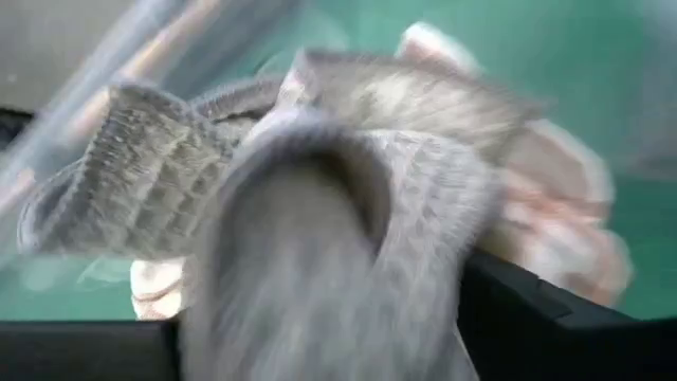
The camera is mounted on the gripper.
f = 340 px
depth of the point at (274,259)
~7.1cm
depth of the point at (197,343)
~4.1cm
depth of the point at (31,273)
~23.8cm
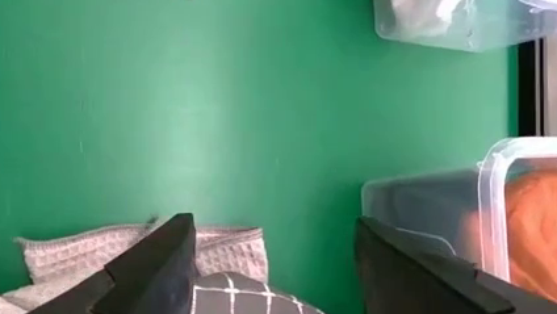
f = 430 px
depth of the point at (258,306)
~27.7cm
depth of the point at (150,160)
~31.4cm
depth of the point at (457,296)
~6.9cm
